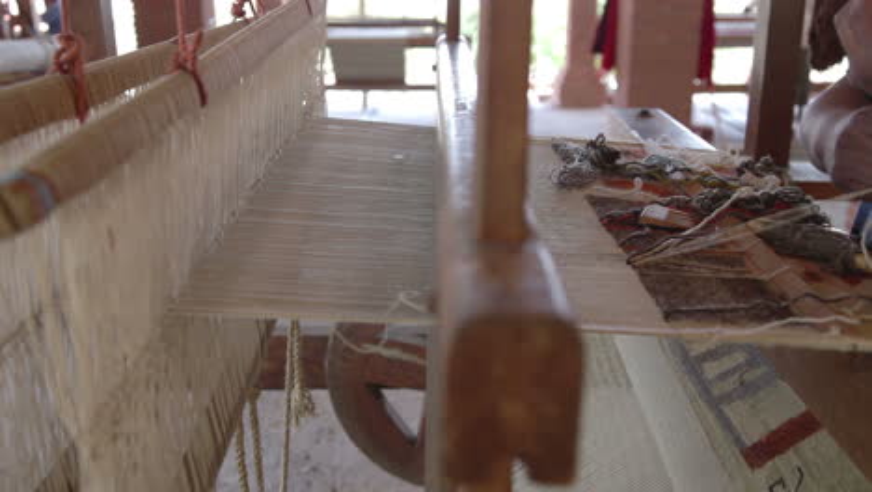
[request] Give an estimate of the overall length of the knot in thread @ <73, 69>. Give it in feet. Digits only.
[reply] 0.3
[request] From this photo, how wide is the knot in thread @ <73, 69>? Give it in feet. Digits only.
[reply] 0.1
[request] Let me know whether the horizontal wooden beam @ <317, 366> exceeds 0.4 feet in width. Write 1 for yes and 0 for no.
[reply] 0
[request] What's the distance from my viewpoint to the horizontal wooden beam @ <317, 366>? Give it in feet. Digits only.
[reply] 7.3
